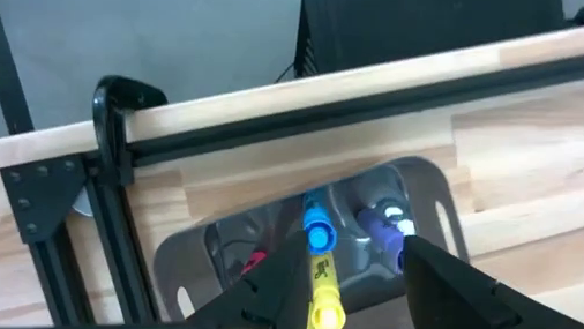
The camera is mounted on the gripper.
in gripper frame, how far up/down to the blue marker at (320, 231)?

0.034 m down

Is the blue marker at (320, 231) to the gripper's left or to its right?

Left

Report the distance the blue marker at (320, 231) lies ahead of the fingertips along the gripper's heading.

Approx. 0.078 m

